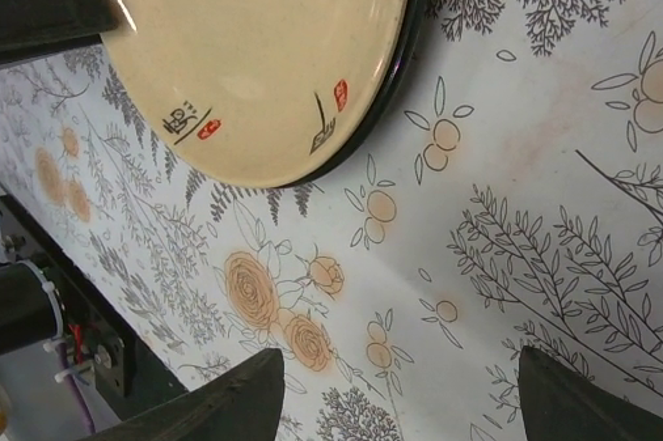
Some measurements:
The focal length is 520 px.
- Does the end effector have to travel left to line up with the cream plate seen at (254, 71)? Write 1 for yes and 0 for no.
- 1
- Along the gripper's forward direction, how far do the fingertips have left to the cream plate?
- 3.8 in.
